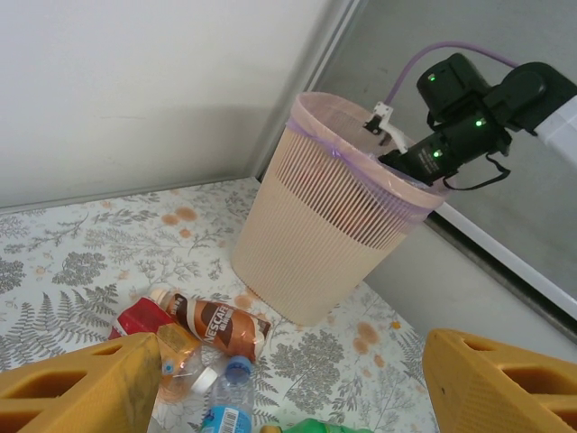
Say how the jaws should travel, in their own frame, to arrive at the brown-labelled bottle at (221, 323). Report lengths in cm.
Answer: left: 8.5, down: 24.2, forward: 27.7
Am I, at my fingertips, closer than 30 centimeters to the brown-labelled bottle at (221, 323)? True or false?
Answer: false
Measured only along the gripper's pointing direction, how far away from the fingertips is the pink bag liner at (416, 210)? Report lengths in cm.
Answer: 32.7
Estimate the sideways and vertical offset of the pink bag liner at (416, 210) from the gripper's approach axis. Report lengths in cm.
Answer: right: 15.6, down: 10.7
